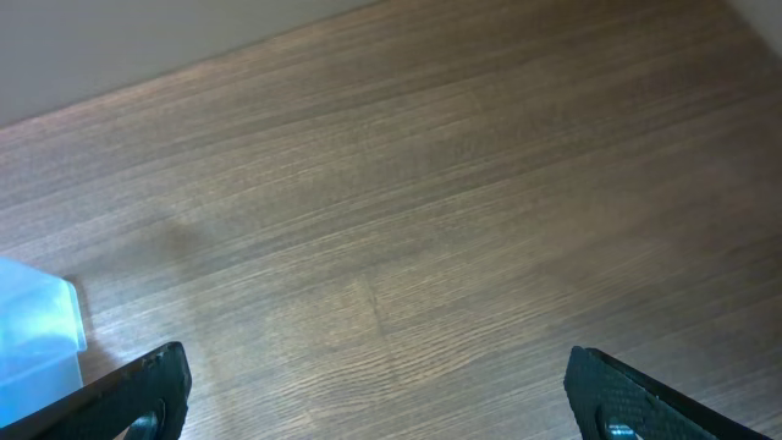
the container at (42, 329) lateral side vs the fingertips:
left
forward distance from fingertips along the gripper's axis to the container:
0.170 m
